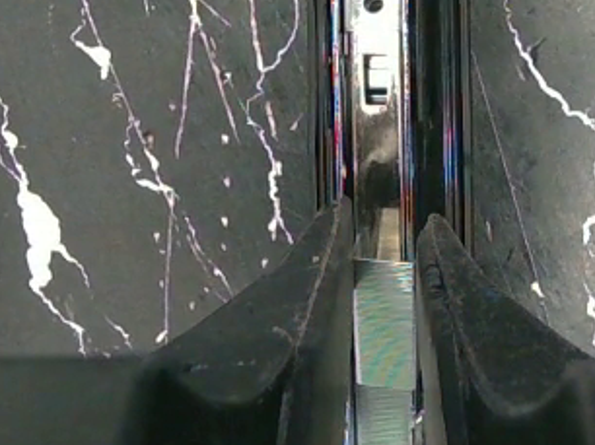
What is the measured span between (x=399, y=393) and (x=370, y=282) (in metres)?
0.026

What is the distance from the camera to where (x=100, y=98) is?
0.202 meters

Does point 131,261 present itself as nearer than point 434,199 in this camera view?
No

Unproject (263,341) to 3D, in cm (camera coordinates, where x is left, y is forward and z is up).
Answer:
(0.3, 8.6, -1.3)

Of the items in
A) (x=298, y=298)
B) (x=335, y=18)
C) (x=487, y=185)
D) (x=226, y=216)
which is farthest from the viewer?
(x=226, y=216)

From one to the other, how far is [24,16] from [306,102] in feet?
0.254

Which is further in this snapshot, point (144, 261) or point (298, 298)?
point (144, 261)

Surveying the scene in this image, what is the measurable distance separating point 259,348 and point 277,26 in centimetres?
11.8

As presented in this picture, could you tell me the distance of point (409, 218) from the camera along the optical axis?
15.7 centimetres

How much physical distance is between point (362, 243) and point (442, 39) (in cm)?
4.7

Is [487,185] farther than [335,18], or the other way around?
[487,185]

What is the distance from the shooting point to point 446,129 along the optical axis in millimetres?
169

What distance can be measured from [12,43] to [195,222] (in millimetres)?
67

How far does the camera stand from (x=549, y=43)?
16.8 centimetres

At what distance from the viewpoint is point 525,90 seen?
17.3cm

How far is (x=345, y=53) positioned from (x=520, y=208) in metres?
0.061

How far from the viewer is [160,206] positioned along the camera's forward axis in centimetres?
20.7

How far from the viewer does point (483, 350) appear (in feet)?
0.263

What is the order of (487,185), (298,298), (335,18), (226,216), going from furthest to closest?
(226,216)
(487,185)
(335,18)
(298,298)

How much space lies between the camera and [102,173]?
0.684 ft

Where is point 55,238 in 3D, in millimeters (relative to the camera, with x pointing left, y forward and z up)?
(65, 218, -4)

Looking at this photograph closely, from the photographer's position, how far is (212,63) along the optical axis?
191 mm

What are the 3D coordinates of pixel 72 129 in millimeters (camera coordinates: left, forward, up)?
(58, 207, 25)
